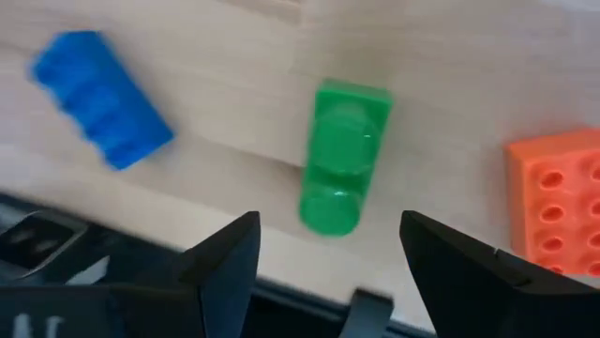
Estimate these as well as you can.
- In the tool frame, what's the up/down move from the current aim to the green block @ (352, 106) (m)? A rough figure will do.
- 0.04 metres up.
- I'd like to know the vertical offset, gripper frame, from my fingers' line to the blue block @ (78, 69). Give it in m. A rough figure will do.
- Offset is 0.05 metres up.
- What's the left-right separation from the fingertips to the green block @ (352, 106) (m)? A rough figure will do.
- It comes to 0.01 metres right.
